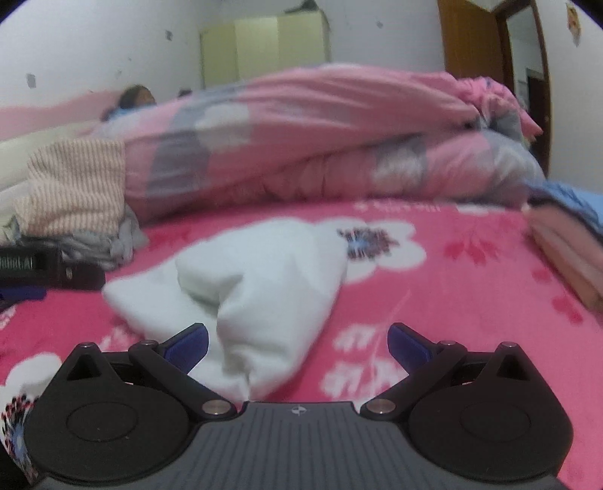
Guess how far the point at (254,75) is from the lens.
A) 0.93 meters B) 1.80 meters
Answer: B
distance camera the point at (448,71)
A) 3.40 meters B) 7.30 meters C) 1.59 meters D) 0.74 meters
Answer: C
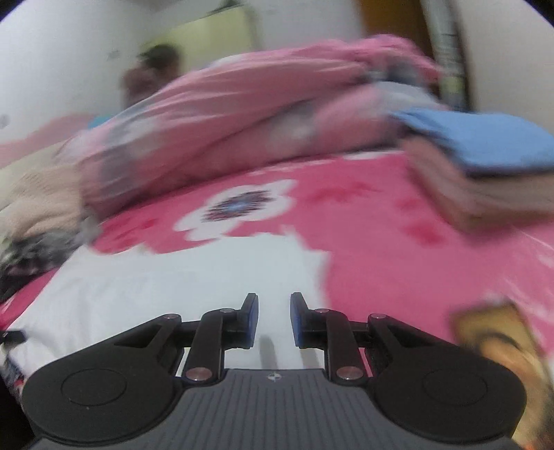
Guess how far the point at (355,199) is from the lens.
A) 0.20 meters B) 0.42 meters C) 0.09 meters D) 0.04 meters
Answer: B
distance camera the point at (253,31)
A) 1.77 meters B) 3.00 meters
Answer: A
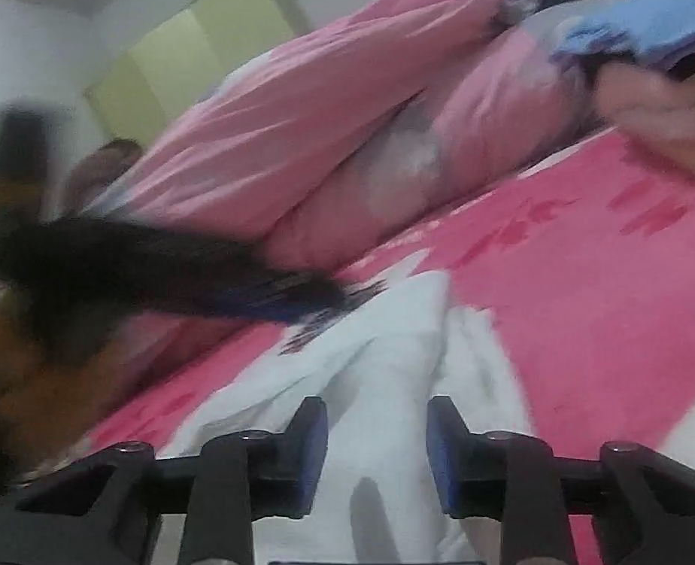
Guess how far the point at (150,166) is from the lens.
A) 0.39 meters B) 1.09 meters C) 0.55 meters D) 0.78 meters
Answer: D
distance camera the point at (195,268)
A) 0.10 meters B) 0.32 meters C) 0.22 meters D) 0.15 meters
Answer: C
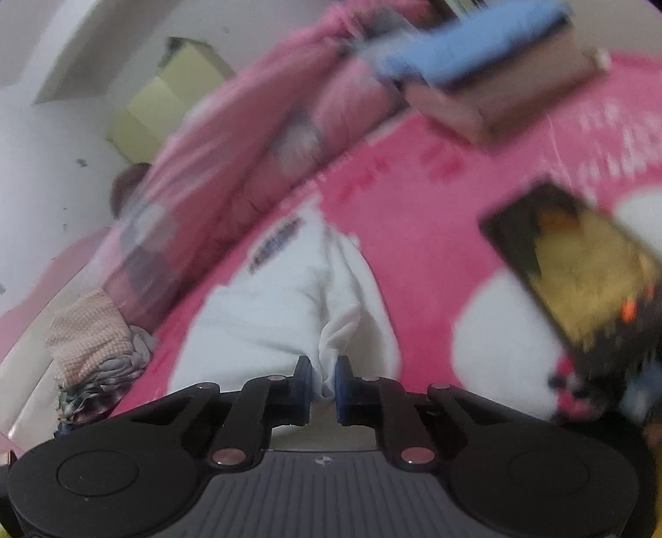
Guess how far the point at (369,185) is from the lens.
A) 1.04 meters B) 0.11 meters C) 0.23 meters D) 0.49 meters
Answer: D
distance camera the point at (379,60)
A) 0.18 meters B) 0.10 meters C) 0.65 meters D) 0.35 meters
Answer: C
